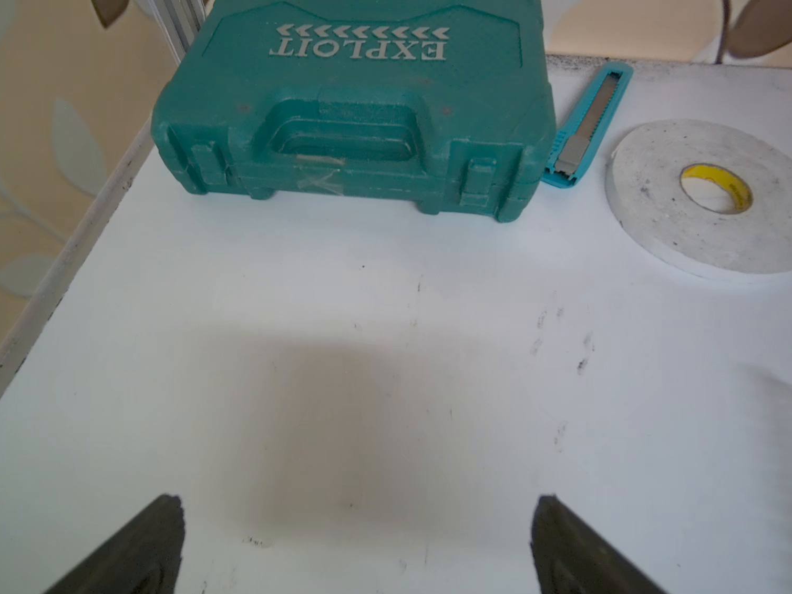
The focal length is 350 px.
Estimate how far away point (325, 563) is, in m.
0.159
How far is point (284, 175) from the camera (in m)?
0.224
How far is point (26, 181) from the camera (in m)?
0.254
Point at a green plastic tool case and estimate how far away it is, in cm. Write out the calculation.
Location: (354, 104)
Opposite edges: (154, 110), (553, 110)
Apparent size = 553 - 154 = 399 px
Real size ≈ 23.5 cm
Distance from the camera = focal length × real size / apparent size = 350 × 23.5 / 399 = 20.6 cm
